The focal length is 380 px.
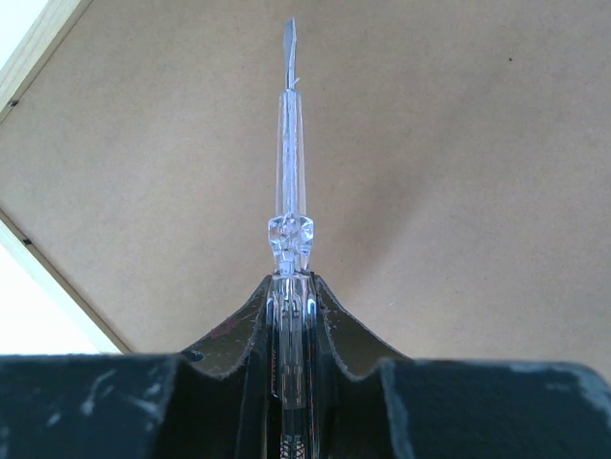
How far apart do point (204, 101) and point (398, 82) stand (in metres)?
0.114

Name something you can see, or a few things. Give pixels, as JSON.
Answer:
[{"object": "clear-handled screwdriver", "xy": [290, 142]}]

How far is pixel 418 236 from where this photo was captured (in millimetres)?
225

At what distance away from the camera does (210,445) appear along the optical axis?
29 mm

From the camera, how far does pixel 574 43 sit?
0.626ft

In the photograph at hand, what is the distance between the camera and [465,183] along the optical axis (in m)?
0.214

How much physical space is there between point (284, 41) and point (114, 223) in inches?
6.35

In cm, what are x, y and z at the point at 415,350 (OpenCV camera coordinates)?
(7.0, 7.7, 24.1)

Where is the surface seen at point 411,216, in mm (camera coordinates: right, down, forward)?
(62, -7, 223)

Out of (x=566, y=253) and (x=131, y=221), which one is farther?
(x=131, y=221)

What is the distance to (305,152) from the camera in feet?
0.742

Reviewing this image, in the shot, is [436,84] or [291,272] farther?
[436,84]

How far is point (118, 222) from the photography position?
0.838ft

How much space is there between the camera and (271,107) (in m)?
0.223

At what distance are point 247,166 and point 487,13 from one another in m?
0.153

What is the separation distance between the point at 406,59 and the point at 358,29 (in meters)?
0.031

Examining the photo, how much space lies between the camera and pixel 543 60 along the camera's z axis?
0.195 m
